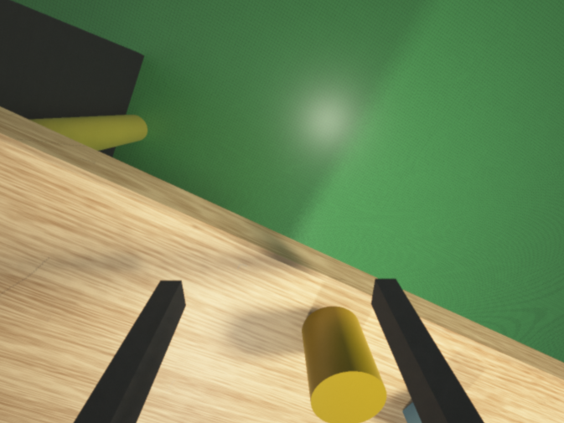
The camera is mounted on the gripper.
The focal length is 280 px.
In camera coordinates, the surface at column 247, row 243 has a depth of 13.3 cm.
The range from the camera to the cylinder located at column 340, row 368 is 11.2 cm.
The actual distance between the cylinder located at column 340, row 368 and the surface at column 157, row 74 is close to 106.3 cm.
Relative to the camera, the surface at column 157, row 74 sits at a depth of 93.0 cm.
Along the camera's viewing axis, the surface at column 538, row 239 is 119.0 cm out.
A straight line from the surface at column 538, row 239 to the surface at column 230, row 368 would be 152.8 cm long.
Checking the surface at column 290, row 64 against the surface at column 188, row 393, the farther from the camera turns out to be the surface at column 290, row 64.
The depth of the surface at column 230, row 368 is 15.9 cm.
